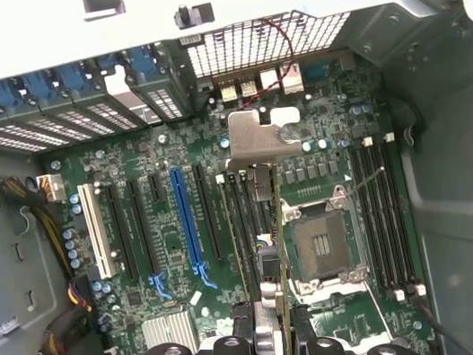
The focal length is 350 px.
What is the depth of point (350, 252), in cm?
33.2
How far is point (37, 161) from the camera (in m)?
0.319
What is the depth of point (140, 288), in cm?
32.8
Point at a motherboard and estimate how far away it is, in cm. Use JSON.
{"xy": [167, 233], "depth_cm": 32.7}
